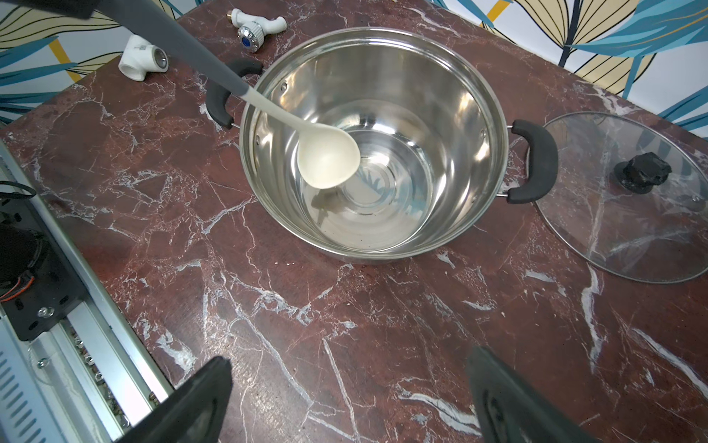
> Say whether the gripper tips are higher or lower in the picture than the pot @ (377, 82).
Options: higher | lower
lower
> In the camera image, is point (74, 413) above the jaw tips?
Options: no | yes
no
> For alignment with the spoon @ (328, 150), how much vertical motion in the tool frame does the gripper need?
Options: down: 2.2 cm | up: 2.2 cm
up: 2.2 cm
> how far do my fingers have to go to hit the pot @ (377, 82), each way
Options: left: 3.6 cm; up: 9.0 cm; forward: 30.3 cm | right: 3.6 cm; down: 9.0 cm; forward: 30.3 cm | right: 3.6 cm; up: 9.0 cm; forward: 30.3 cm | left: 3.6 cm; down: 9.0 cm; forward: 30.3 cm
right: 3.6 cm; up: 9.0 cm; forward: 30.3 cm
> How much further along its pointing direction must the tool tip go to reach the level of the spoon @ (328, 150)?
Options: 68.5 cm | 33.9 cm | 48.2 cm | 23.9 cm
23.9 cm
